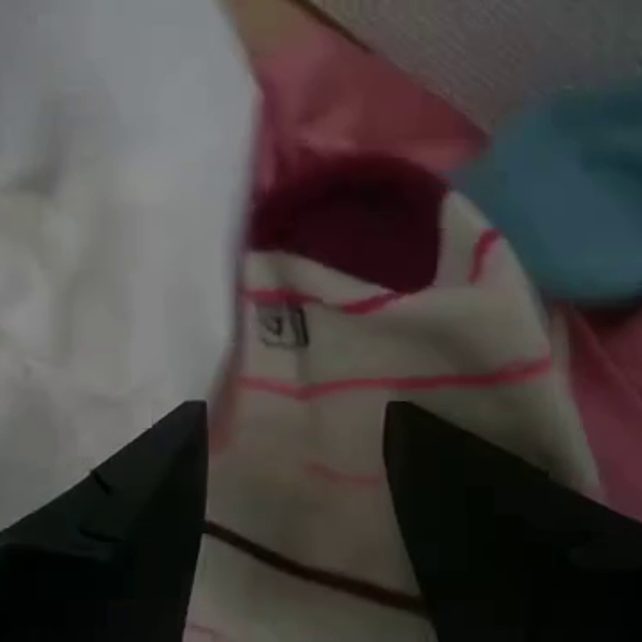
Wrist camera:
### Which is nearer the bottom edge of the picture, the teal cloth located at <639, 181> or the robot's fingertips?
the robot's fingertips

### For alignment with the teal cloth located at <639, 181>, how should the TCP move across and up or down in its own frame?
6.9 centimetres right and 4.2 centimetres up

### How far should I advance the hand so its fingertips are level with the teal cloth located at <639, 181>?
2.1 centimetres

